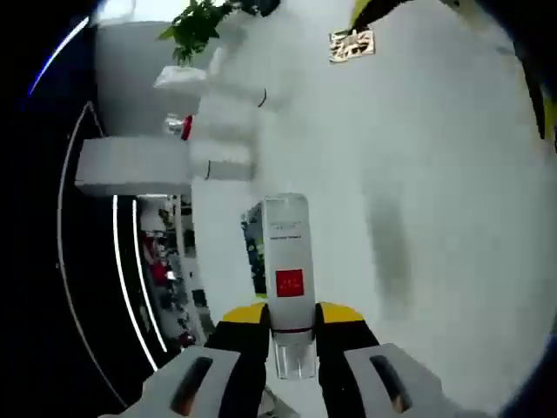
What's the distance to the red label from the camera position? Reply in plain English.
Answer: The distance from the camera to the red label is 9.8cm.
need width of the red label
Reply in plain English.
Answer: The red label measures 1.4cm across.
